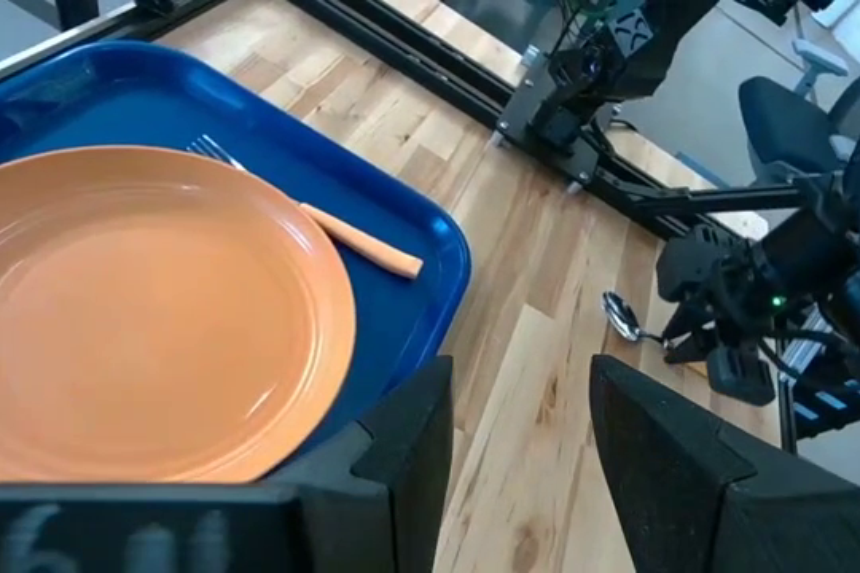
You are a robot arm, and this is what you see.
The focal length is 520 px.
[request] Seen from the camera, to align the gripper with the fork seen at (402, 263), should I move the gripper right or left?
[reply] left
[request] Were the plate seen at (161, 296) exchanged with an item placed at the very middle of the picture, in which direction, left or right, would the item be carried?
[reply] left
